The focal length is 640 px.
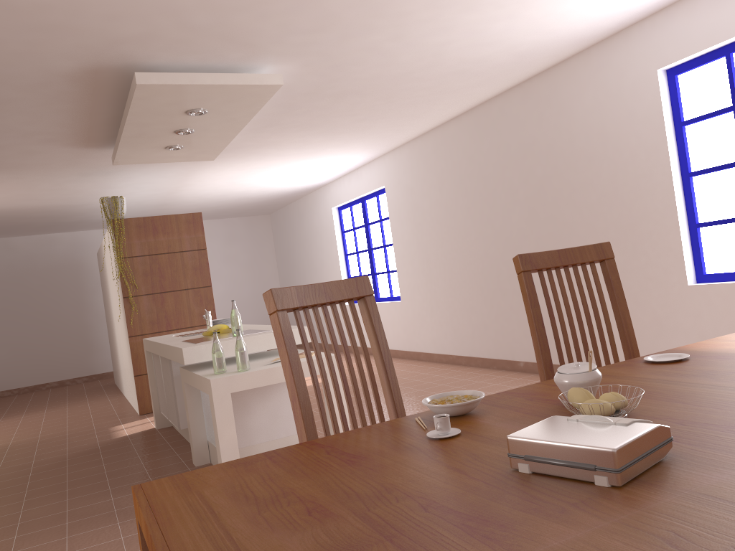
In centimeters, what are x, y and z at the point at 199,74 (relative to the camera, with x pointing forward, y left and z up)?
(386, 102, 122)

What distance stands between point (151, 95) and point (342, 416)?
3.05m

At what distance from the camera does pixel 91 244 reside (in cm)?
1068

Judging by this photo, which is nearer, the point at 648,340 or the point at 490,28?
the point at 490,28

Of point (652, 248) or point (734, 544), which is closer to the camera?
point (734, 544)

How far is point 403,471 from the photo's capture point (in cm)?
102

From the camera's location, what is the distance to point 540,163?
5280mm

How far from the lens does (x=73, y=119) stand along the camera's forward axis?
182 inches

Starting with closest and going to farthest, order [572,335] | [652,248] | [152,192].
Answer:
[572,335]
[652,248]
[152,192]

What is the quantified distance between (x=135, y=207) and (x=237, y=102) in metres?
5.25

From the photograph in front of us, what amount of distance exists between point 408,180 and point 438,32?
3.34 m

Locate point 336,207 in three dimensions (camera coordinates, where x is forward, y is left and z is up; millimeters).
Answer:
(9366, 449, 998)

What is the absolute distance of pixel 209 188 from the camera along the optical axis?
828cm

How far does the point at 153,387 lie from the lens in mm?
5571

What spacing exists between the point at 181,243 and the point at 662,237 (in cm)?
463

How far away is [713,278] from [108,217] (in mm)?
5430

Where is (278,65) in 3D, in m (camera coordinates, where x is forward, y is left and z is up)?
(4.13, 0.58, 1.36)

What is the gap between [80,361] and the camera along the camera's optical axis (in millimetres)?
10495

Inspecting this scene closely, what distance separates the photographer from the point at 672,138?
4205mm

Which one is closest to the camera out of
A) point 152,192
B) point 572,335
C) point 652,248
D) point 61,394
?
point 572,335

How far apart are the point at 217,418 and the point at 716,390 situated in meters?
2.58

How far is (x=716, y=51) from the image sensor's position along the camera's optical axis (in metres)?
3.90
